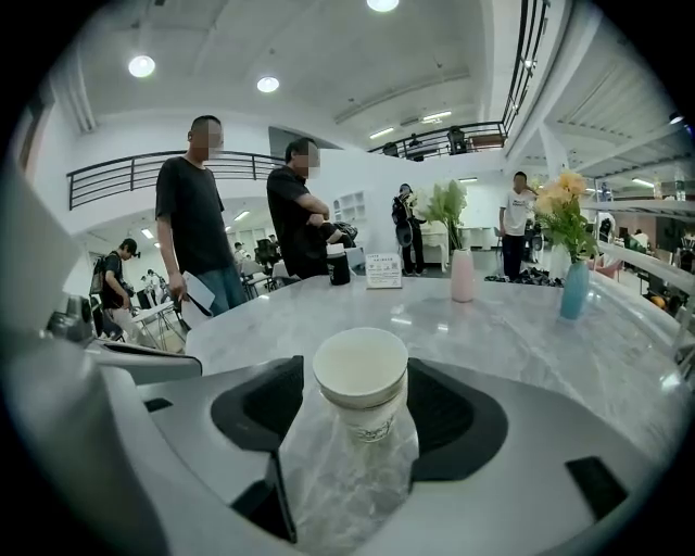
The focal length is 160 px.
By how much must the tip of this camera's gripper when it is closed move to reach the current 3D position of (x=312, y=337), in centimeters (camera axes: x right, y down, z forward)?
(-7.7, 6.7, 22.6)

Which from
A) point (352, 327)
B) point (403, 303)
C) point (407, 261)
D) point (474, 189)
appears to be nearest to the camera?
point (352, 327)

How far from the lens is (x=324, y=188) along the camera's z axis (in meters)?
4.075

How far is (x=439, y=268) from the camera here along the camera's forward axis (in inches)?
122.97

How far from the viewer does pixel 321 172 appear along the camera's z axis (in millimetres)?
3977

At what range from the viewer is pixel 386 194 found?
133.53 inches

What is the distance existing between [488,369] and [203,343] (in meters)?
0.609

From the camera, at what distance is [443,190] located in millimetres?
307

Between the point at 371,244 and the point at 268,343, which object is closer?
the point at 268,343

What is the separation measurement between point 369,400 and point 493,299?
0.438 metres

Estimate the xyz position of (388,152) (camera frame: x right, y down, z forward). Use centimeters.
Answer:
(114.3, -403.0, 432.7)

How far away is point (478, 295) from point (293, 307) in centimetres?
54.1

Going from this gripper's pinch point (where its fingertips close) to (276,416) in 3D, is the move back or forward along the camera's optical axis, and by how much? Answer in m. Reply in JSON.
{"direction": "back", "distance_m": 0.047}

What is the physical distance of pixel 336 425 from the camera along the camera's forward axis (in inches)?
5.89

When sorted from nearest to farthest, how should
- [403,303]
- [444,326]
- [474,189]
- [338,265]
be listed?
[444,326]
[403,303]
[338,265]
[474,189]

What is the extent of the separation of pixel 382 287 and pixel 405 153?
5.462 meters

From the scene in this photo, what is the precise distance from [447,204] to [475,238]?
17.355ft

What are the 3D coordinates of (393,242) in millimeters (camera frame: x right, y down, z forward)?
(947, -861, 3599)

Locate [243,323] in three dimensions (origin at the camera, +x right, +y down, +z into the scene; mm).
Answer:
(-325, 128, 435)

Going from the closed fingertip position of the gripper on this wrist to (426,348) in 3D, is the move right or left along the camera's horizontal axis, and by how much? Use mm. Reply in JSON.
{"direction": "right", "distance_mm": 132}

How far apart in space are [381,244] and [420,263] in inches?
43.42

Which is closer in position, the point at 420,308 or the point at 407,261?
the point at 420,308

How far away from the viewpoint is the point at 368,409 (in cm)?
9.7

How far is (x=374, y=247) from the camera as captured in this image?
3850mm

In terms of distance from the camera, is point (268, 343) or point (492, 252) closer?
point (268, 343)

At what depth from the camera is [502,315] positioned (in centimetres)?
27.7

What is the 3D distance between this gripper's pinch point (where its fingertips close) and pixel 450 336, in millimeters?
248
